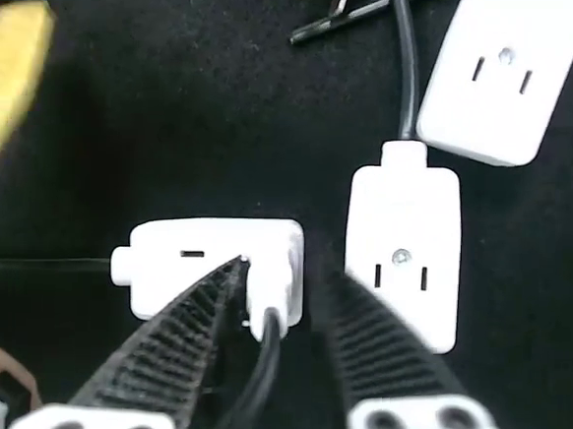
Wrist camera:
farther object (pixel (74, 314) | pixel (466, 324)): Pixel (74, 314).
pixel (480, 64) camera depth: 4 inches.
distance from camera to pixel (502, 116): 4 inches.
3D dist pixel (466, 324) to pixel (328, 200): 2 inches.
